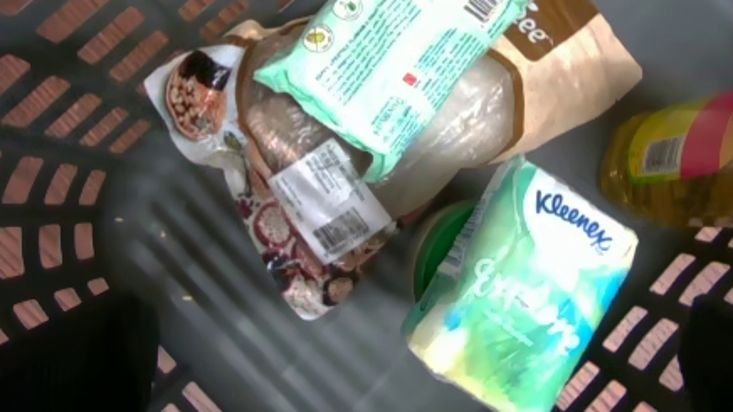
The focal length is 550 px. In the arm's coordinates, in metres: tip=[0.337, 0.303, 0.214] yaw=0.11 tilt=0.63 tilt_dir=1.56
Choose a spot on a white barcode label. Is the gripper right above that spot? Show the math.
White barcode label: at (323, 197)
Going straight down, the gripper lands at: (374, 257)
Error right in the picture: about -0.024 m
Error up in the picture: about 0.028 m
Picture right, in the arm's axes = (cos(yaw), sin(yaw)) = (cos(0.11), sin(0.11)) = (0.994, 0.110)
Picture up, in the arm's axes = (-sin(yaw), cos(yaw)) = (-0.110, 0.994)
Move = error right * picture right + error up * picture up = -0.024 * (0.994, 0.110) + 0.028 * (-0.110, 0.994) = (-0.027, 0.025) m
New position = tip + move = (0.337, 0.303) + (-0.027, 0.025) = (0.310, 0.328) m
Distance to move = sqrt((-0.027)^2 + 0.025^2) = 0.037 m
Lined up (within 0.02 m)? 0.037 >= 0.02, so no
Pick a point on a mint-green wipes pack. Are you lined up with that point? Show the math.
Mint-green wipes pack: at (392, 24)
Going straight down, the gripper lands at: (374, 257)
Error right in the picture: about 0.005 m
Error up in the picture: about 0.104 m
Picture right, in the arm's axes = (cos(yaw), sin(yaw)) = (cos(0.11), sin(0.11)) = (0.994, 0.110)
Picture up, in the arm's axes = (-sin(yaw), cos(yaw)) = (-0.110, 0.994)
Move = error right * picture right + error up * picture up = 0.005 * (0.994, 0.110) + 0.104 * (-0.110, 0.994) = (-0.006, 0.104) m
New position = tip + move = (0.337, 0.303) + (-0.006, 0.104) = (0.331, 0.407) m
Distance to move = sqrt((-0.006)^2 + 0.104^2) = 0.104 m
Lined up (within 0.02 m)? 0.104 >= 0.02, so no
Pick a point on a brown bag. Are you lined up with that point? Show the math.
Brown bag: at (552, 51)
Going straight down, the gripper lands at: (374, 257)
Error right in the picture: about 0.091 m
Error up in the picture: about 0.105 m
Picture right, in the arm's axes = (cos(yaw), sin(yaw)) = (cos(0.11), sin(0.11)) = (0.994, 0.110)
Picture up, in the arm's axes = (-sin(yaw), cos(yaw)) = (-0.110, 0.994)
Move = error right * picture right + error up * picture up = 0.091 * (0.994, 0.110) + 0.105 * (-0.110, 0.994) = (0.079, 0.114) m
New position = tip + move = (0.337, 0.303) + (0.079, 0.114) = (0.416, 0.417) m
Distance to move = sqrt(0.079^2 + 0.114^2) = 0.139 m
Lined up (within 0.02 m)? 0.139 >= 0.02, so no
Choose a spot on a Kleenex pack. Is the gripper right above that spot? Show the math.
Kleenex pack: at (532, 286)
Going straight down, the gripper lands at: (374, 257)
Error right in the picture: about 0.048 m
Error up in the picture: about -0.003 m
Picture right, in the arm's axes = (cos(yaw), sin(yaw)) = (cos(0.11), sin(0.11)) = (0.994, 0.110)
Picture up, in the arm's axes = (-sin(yaw), cos(yaw)) = (-0.110, 0.994)
Move = error right * picture right + error up * picture up = 0.048 * (0.994, 0.110) + (-0.003) * (-0.110, 0.994) = (0.048, 0.002) m
New position = tip + move = (0.337, 0.303) + (0.048, 0.002) = (0.385, 0.305) m
Distance to move = sqrt(0.048^2 + 0.002^2) = 0.048 m
Lined up (within 0.02 m)? 0.048 >= 0.02, so no
